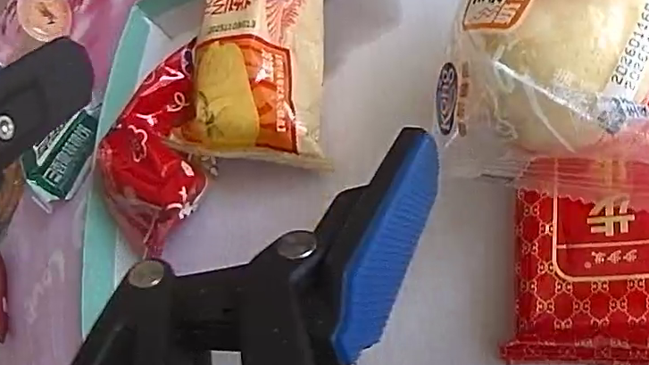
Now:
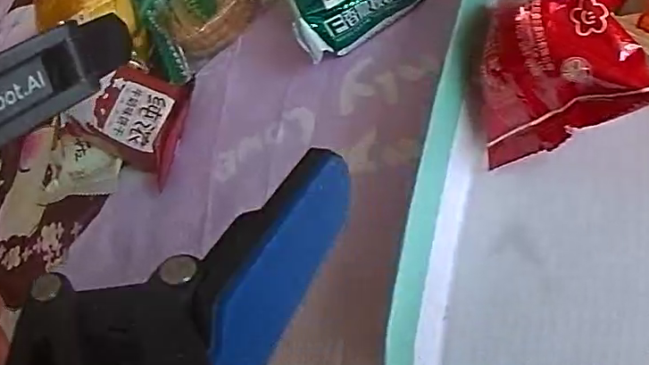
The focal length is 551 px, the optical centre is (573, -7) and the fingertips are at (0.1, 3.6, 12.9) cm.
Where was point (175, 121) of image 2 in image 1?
out of view
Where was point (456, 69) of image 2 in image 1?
[98, 204]
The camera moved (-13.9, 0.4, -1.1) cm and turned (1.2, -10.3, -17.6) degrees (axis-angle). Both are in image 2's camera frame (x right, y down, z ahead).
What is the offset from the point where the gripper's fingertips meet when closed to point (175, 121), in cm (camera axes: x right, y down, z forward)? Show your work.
Same point in image 1: out of view, so can't triangulate
Depth by eye ≈ 19.8 cm
Right of the camera ≈ -18.1 cm
Down from the camera ≈ 5.9 cm
From the fingertips = (right, down, depth) - fingertips = (-18.1, 5.9, 19.8) - (0.1, 3.6, 12.9) = (-18.2, 2.3, 6.9) cm
Would the fingertips close on that exact spot? no
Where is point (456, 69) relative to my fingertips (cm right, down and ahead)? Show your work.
Same point in image 1: (98, 204)
Lens distortion: too large to triangulate
Depth by eye ≈ 19.2 cm
Right of the camera = (x - centre x) × depth / focal length = (456 - 573) × 19.2 / 551 = -4.1 cm
Down from the camera = (y - centre y) × depth / focal length = (69 - (-7)) × 19.2 / 551 = 2.6 cm
From the fingertips = (right, down, depth) - fingertips = (-4.1, 2.6, 19.2) - (0.1, 3.6, 12.9) = (-4.2, -1.0, 6.3) cm
Would the fingertips close on that exact spot? no
